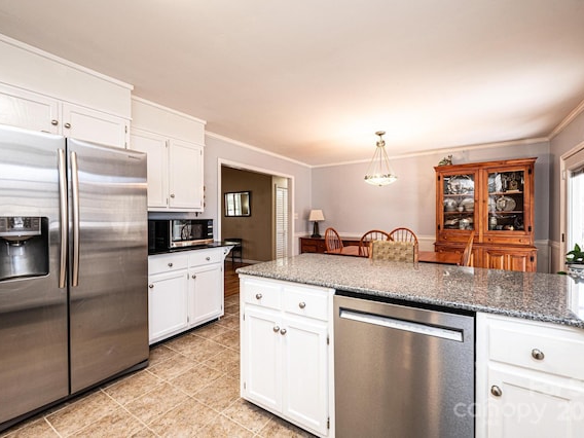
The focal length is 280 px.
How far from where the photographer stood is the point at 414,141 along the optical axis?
13.7 ft

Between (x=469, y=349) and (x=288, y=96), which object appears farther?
(x=288, y=96)

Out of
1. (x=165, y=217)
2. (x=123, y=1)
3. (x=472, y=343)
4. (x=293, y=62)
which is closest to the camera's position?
(x=472, y=343)

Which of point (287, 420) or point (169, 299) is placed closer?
point (287, 420)

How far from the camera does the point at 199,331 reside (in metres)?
3.11

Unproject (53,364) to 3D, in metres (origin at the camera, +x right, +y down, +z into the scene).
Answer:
(-1.52, 0.93, 1.85)

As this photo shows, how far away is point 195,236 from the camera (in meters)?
3.21

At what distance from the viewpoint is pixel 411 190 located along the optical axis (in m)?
5.00

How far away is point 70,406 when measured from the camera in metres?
1.93

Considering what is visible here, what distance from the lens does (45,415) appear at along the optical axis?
6.07 feet

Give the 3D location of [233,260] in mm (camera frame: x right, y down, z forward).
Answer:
(-1434, 1042, 6984)

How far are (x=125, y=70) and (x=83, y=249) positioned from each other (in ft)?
4.70

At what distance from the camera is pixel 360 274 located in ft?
5.54

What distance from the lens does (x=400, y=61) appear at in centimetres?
203

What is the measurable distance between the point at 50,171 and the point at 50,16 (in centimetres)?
90

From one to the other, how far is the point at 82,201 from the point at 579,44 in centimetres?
355

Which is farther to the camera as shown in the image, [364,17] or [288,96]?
[288,96]

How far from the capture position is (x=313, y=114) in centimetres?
311

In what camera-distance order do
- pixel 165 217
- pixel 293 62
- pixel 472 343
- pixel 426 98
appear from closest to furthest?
pixel 472 343
pixel 293 62
pixel 426 98
pixel 165 217

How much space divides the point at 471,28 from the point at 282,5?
1.17 meters

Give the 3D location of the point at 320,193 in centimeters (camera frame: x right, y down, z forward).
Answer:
(65, -56, 610)

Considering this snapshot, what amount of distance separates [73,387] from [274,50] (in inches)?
105

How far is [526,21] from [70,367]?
3622 millimetres
